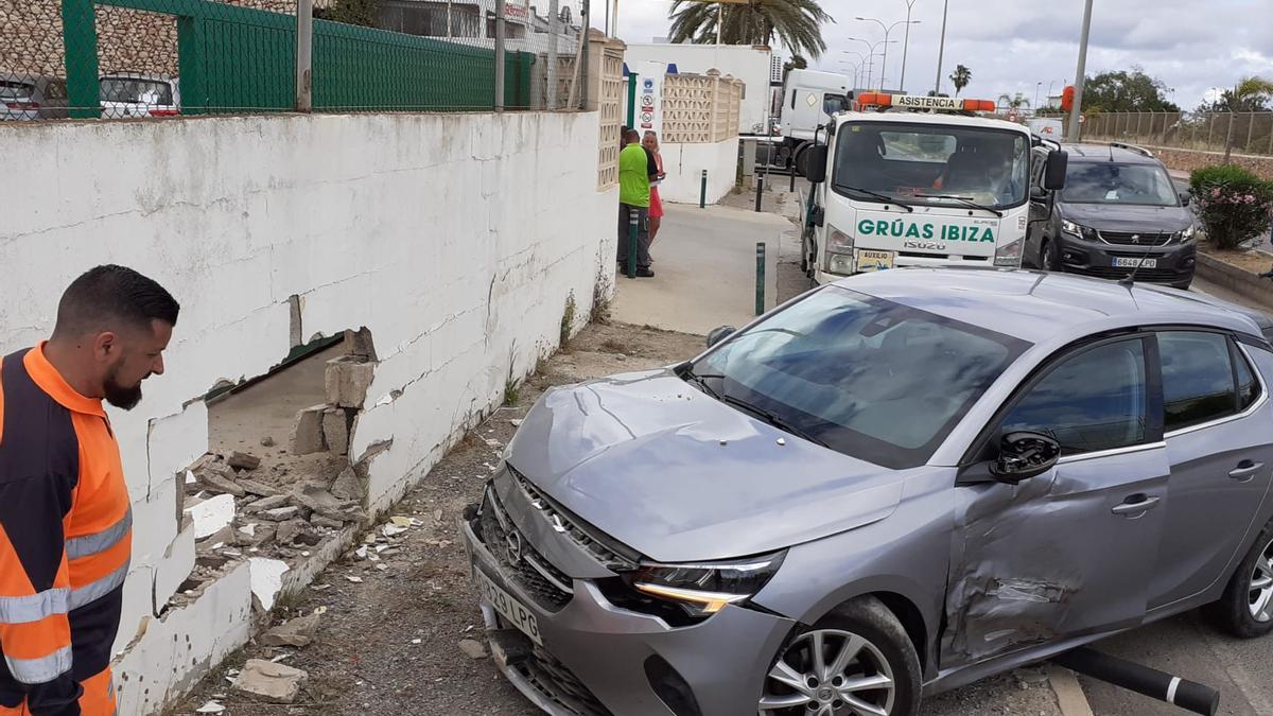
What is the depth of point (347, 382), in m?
5.594
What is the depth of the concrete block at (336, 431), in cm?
562.5
